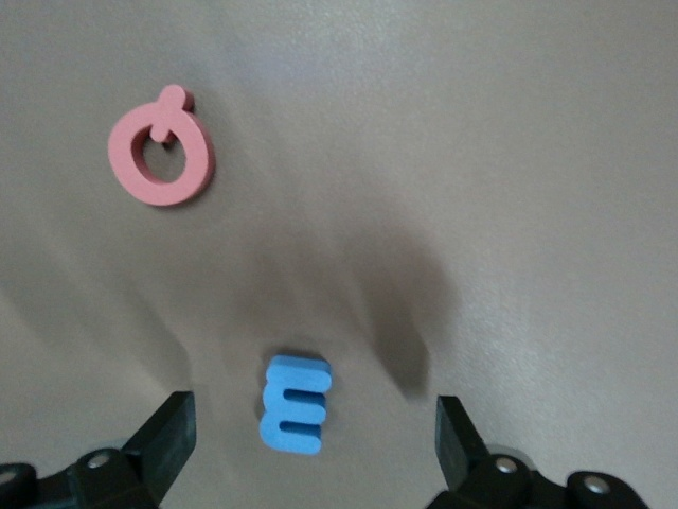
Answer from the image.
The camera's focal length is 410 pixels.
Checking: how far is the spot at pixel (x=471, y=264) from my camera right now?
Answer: roughly 14.8 centimeters
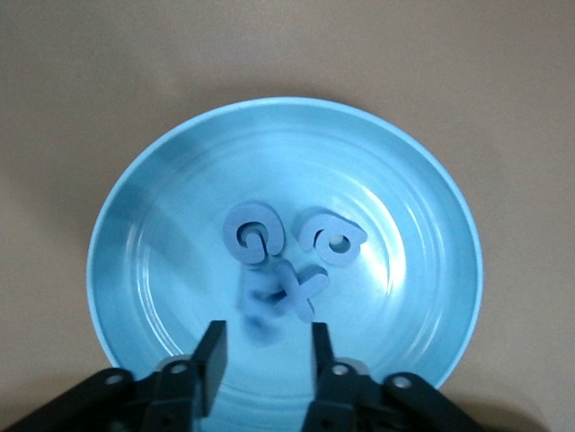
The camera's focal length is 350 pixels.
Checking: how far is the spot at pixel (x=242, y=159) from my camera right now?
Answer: roughly 17.0 centimeters
